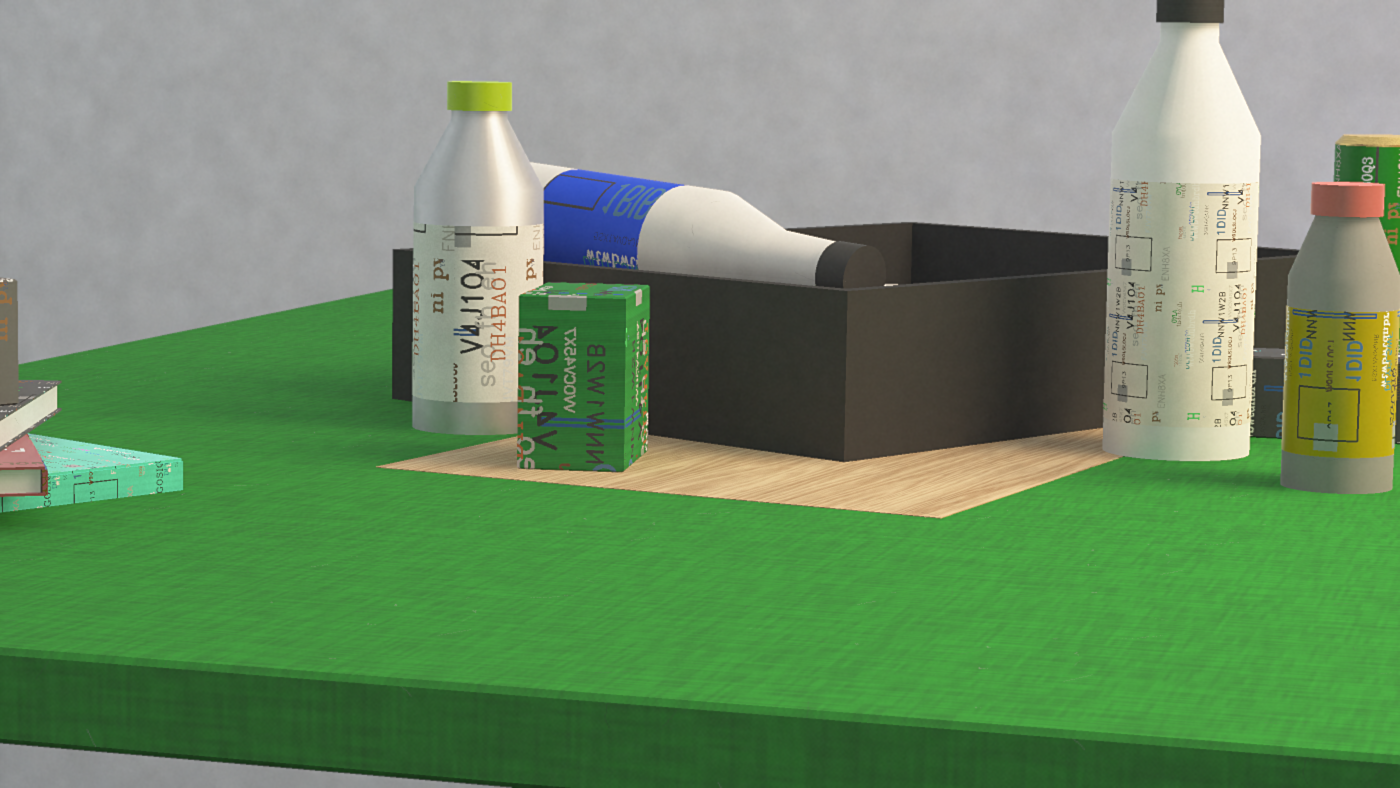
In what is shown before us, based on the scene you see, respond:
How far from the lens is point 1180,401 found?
1.425m

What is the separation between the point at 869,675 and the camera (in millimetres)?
950

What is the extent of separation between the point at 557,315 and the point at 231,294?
3.066m

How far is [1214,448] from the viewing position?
1430 mm

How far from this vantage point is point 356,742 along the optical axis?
93.9cm

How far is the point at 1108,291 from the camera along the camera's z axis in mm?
1450

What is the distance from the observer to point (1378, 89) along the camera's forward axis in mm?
3769

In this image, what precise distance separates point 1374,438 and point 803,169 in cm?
272.8

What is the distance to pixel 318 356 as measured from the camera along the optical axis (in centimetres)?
180.8

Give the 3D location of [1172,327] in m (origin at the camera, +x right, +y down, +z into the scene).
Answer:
(0.209, -0.029, 1.422)

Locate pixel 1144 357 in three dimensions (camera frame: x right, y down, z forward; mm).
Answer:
(197, -16, 1429)

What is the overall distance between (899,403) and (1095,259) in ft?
1.282

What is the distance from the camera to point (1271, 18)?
3807 mm

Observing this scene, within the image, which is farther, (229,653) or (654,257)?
(654,257)

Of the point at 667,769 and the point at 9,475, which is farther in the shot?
the point at 9,475

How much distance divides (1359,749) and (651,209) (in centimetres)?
71.5

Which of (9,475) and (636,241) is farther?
(636,241)
